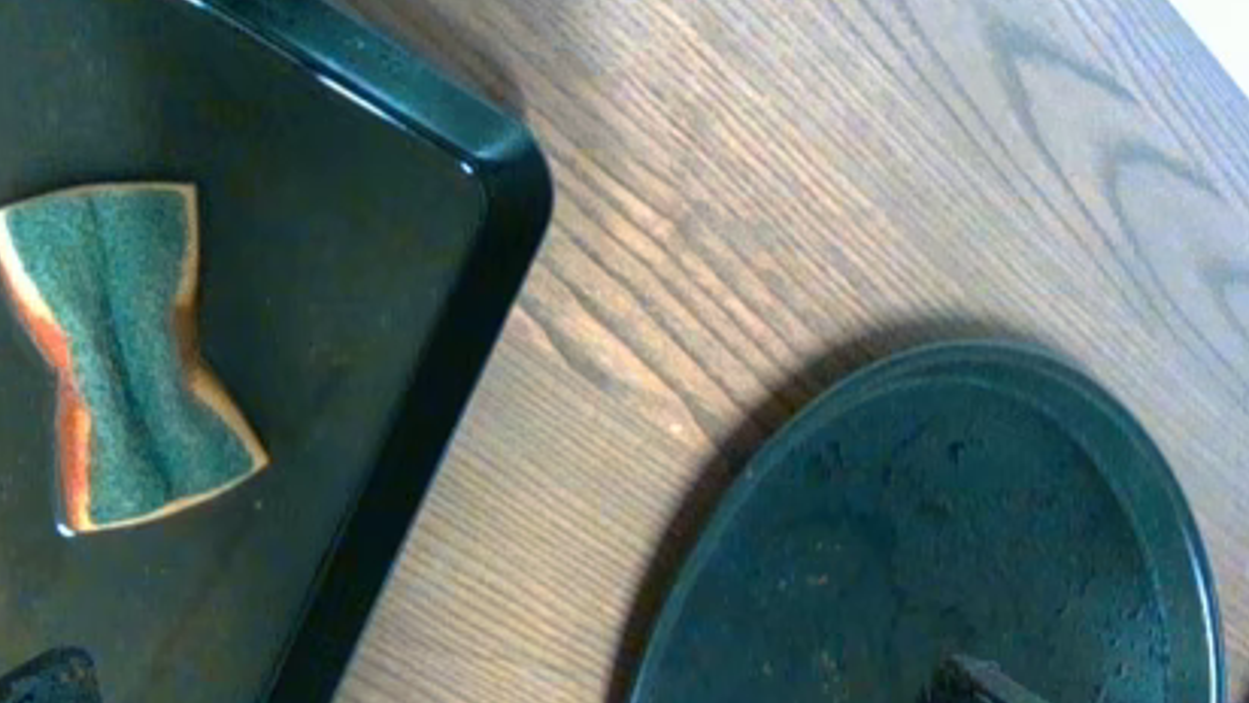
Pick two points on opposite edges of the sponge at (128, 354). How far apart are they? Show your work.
True size ≈ 9.1 cm
Edges: (86, 188), (170, 513)
Size in pixels = √((170 − 86)² + (513 − 188)²) = 336 px
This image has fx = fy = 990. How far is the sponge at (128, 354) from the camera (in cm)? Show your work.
Depth = focal length × true size / size in pixels = 990 × 9.1 / 336 = 26.8 cm
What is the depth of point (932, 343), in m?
0.409
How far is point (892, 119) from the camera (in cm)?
42.6
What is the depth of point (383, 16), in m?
0.327
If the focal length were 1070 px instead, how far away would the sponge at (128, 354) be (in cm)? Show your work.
Depth = focal length × true size / size in pixels = 1070 × 9.1 / 336 = 29.0 cm
